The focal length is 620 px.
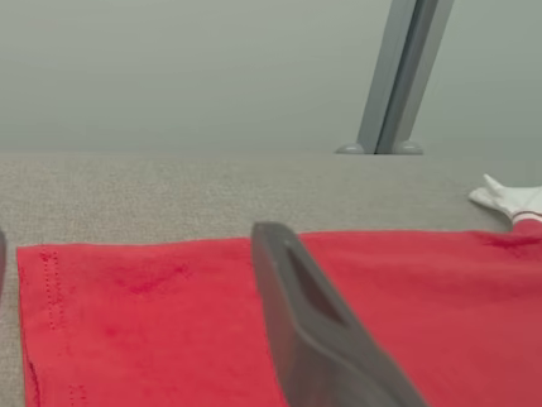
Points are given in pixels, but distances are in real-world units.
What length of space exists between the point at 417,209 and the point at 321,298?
32.1cm

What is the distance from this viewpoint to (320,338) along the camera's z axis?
0.271 ft

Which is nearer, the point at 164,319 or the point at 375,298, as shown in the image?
the point at 164,319

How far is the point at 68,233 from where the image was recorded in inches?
12.51

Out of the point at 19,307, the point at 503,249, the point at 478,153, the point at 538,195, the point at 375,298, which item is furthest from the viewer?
the point at 478,153

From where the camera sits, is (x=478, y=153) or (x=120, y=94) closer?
(x=120, y=94)

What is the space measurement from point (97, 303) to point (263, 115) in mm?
506

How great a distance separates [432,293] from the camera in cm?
30.9

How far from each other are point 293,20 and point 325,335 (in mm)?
649

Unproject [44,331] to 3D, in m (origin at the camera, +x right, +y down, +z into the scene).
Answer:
(-0.093, 0.054, 0.246)

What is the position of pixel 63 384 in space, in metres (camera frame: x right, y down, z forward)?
(-0.078, 0.069, 0.225)

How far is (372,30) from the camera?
727 millimetres

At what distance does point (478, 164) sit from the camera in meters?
0.480

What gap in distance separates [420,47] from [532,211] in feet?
1.369

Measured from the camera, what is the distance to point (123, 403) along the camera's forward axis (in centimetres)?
22.5

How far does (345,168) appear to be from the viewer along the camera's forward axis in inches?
17.44

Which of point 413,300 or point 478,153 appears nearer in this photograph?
point 413,300

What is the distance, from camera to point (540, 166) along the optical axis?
0.497 meters

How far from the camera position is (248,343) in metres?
0.262

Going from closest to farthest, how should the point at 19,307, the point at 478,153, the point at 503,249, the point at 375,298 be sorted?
the point at 19,307, the point at 375,298, the point at 503,249, the point at 478,153

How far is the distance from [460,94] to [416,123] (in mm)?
60

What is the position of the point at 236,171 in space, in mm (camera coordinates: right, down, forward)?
(-23, -21, 417)

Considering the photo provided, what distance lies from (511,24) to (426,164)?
0.388 m
